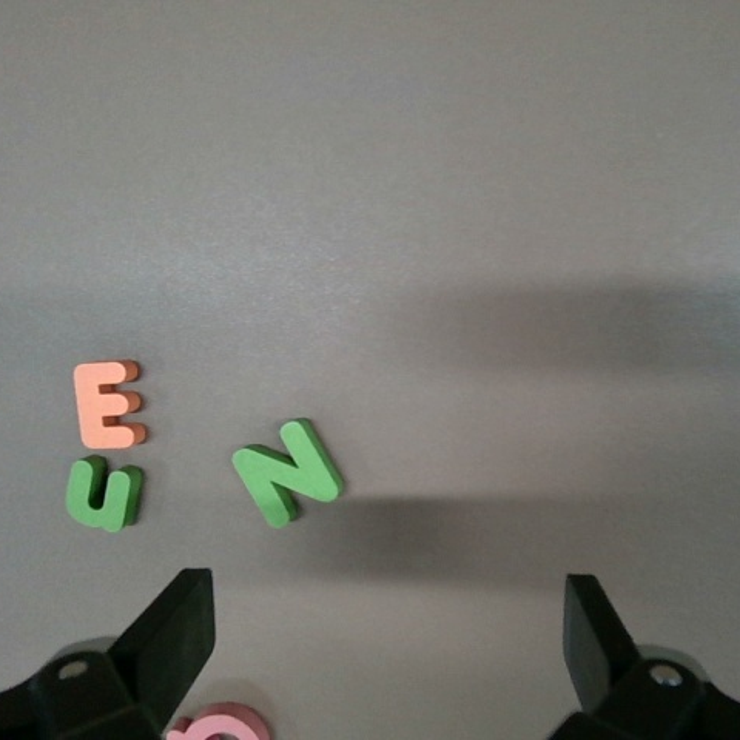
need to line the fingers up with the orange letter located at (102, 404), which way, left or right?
left
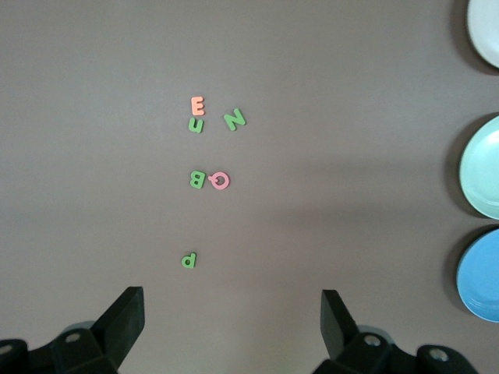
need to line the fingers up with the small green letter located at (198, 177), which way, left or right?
left
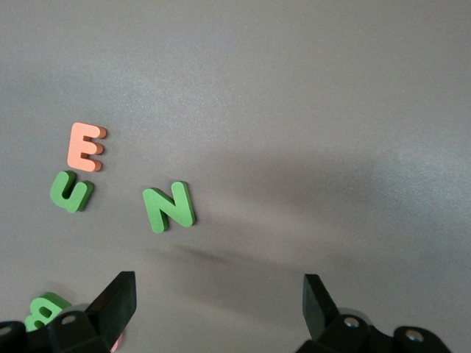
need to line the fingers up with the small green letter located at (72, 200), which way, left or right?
left
